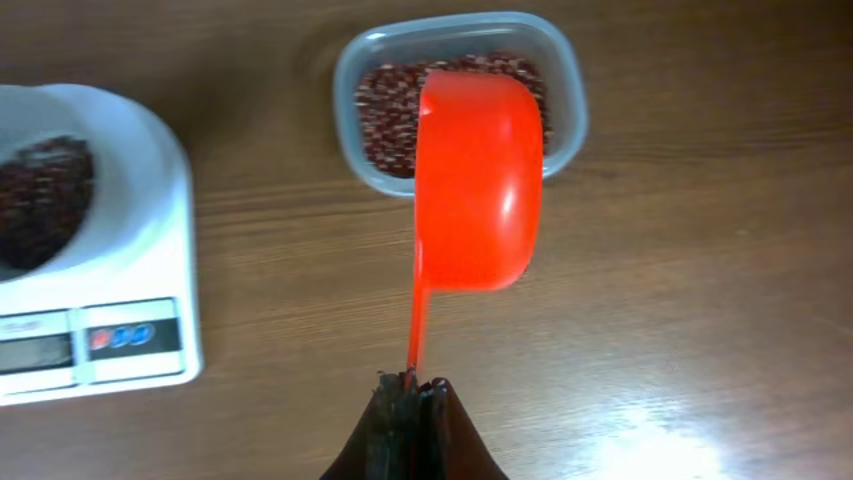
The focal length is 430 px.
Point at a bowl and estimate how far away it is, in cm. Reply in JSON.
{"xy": [443, 38], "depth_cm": 29.9}
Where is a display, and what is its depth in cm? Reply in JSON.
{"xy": [43, 352], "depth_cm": 30.2}
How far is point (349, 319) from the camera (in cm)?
33.2
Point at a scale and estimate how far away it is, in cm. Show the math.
Pixel: (99, 315)
Edge pixels: (101, 91), (101, 392)
Size in pixels = 392 - 91 = 301 px
True size: about 21.5 cm
Distance from the camera = focal length * true size / size in pixels = 430 * 21.5 / 301 = 30.7 cm
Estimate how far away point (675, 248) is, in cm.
35.3
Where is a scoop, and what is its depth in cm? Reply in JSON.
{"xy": [477, 174], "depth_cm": 9.1}
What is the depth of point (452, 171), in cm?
9.2
